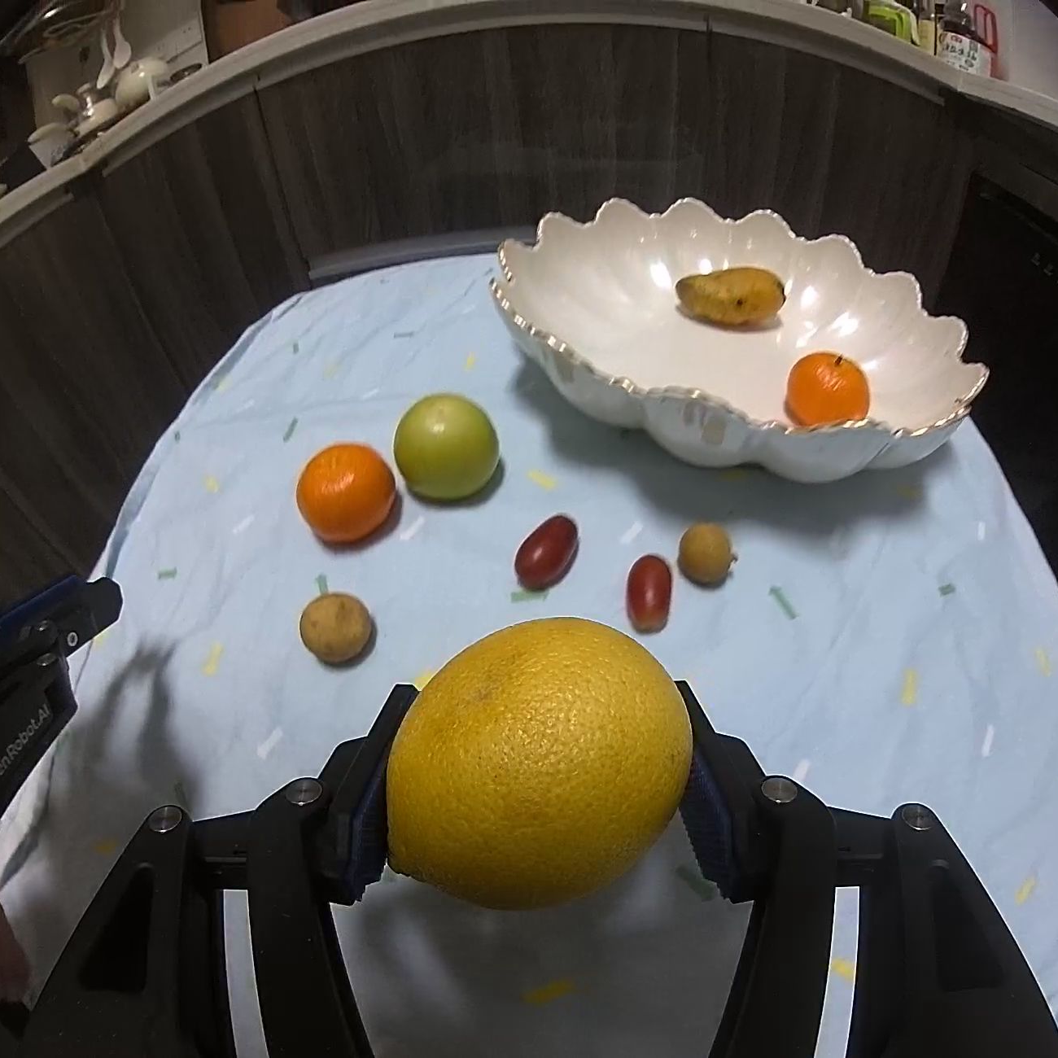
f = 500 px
<question>As seen in the photo, which lies farther from the camera: the large yellow citrus or the green apple?</question>
<answer>The green apple is the more distant one.</answer>
<question>Not the length, the width: how wide is the green apple?</question>
<answer>4.6 centimeters or so.</answer>
<question>Between the large yellow citrus at 539,766 and the green apple at 443,446, what's the distance?</question>
<answer>15.7 centimeters or so.</answer>
